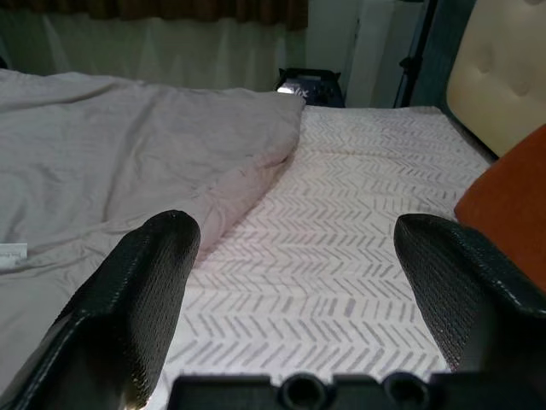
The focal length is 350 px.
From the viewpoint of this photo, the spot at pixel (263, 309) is 447 mm away.
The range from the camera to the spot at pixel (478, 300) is 66 mm.
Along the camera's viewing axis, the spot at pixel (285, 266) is 512 mm out.
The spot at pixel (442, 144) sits 864 mm from the camera.
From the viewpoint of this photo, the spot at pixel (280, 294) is 468 mm away.
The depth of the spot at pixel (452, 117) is 1003 mm.
